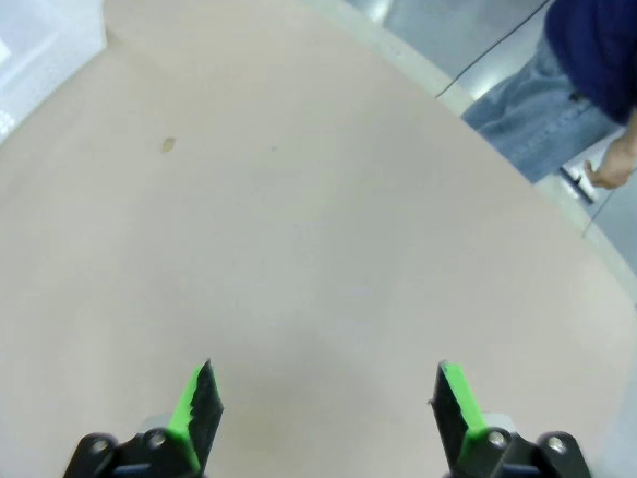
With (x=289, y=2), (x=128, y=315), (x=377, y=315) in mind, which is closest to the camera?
(x=128, y=315)

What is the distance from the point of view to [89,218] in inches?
11.87

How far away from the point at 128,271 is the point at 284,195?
0.148 meters

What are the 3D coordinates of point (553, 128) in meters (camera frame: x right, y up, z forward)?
(0.435, 0.209, 0.627)

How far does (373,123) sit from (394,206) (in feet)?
0.290

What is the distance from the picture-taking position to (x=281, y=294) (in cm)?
32.2

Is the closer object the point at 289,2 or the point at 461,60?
the point at 289,2

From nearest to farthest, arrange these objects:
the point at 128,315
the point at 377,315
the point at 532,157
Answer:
the point at 128,315, the point at 377,315, the point at 532,157

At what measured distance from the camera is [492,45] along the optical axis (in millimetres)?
1603

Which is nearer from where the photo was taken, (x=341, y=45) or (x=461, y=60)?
(x=341, y=45)

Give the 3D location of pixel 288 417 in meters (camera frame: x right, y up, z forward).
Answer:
(-0.024, -0.143, 0.297)

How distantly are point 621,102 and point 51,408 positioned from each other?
0.843 m

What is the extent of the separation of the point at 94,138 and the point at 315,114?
213 millimetres

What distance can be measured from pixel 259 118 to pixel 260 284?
0.508 feet

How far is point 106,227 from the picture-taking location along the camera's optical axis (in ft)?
0.994

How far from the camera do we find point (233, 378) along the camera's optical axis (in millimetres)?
296

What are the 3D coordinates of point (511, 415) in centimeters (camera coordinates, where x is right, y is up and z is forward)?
(19.3, -17.5, 33.7)

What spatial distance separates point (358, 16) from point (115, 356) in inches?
65.31

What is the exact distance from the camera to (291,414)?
29.8cm

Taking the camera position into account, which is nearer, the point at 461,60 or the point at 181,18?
the point at 181,18

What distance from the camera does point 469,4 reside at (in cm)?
156.9

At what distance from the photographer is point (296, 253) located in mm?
332

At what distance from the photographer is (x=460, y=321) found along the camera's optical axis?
349 mm
